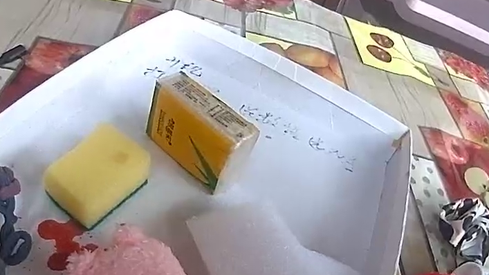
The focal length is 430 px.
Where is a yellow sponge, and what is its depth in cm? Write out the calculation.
Location: (96, 173)
Opposite edges: (59, 207), (136, 141)
Span in the image = sqrt((136 - 59)^2 + (207 - 141)^2) = 101 px
Actual span ≈ 6.3 cm
Distance from the camera = focal length * actual span / span in the image = 430 * 6.3 / 101 = 26.8 cm
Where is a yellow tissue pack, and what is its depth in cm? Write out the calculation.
Location: (202, 130)
Opposite edges: (152, 97), (241, 165)
Span in the image = sqrt((241 - 152)^2 + (165 - 97)^2) = 112 px
Actual span ≈ 7.6 cm
Distance from the camera = focal length * actual span / span in the image = 430 * 7.6 / 112 = 29.2 cm
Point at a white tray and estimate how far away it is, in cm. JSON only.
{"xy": [392, 222], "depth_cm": 28.4}
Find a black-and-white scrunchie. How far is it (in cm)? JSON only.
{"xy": [475, 222], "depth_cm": 30.8}
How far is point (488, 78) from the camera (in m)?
0.609
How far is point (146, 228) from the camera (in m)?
0.260
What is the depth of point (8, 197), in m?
0.213
